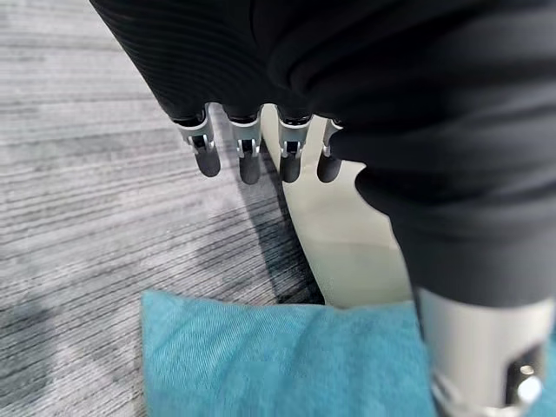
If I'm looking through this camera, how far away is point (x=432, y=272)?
6.4 cm.
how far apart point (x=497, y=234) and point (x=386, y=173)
2.5 cm.
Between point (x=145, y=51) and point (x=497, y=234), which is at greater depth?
Point (x=145, y=51).
